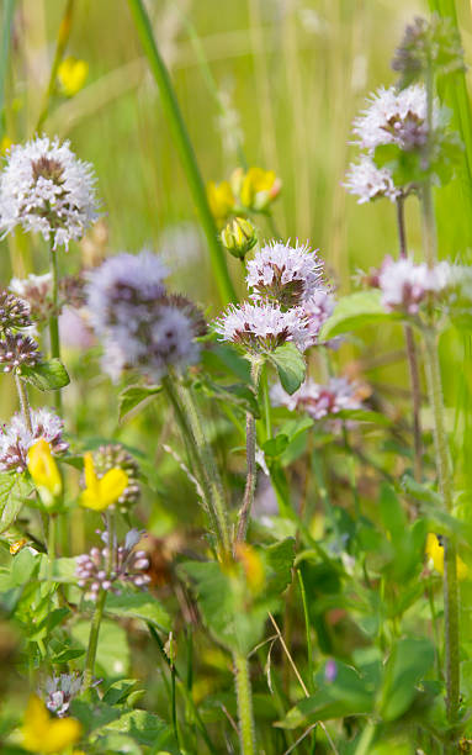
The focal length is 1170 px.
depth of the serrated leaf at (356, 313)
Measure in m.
Estimated at 0.358 m.
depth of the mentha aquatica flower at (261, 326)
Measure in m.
Estimated at 0.367 m.
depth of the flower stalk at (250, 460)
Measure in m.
Estimated at 0.363 m.
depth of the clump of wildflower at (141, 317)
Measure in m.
Estimated at 0.309 m.
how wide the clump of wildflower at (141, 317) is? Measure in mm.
25 mm, roughly.
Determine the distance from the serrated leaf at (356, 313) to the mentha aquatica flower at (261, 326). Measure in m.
0.030 m or so.
